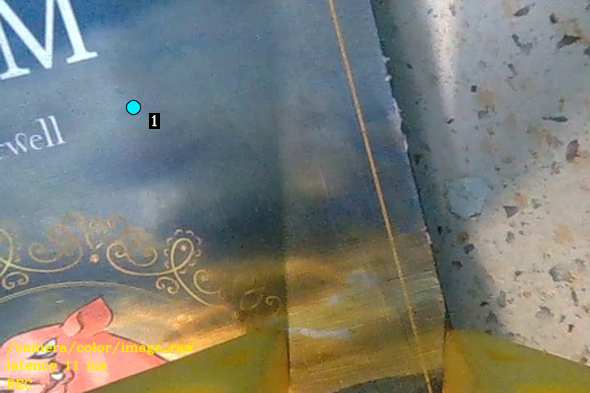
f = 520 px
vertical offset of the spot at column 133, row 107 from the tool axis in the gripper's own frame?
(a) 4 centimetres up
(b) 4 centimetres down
a

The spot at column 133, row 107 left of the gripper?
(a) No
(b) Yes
b

